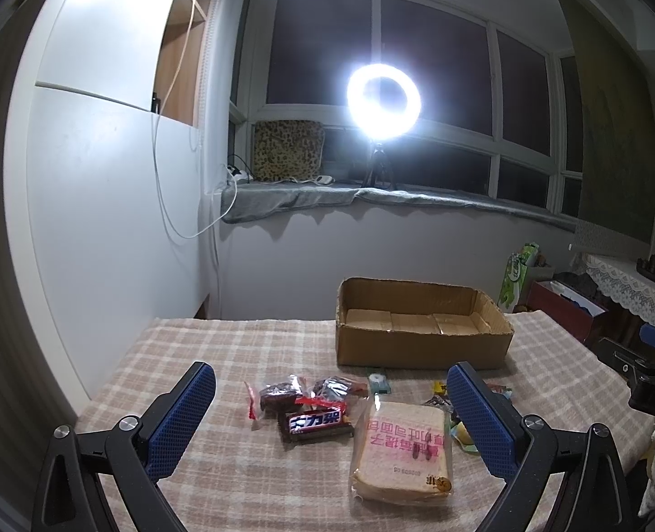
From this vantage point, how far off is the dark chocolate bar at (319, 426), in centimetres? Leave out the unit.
23.9
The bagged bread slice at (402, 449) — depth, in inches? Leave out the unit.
7.5
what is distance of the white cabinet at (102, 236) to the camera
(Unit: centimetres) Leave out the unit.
30.4
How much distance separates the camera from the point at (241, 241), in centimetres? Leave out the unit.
82.2
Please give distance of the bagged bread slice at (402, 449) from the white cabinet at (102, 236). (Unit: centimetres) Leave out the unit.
45.3
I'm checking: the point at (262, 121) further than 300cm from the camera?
No
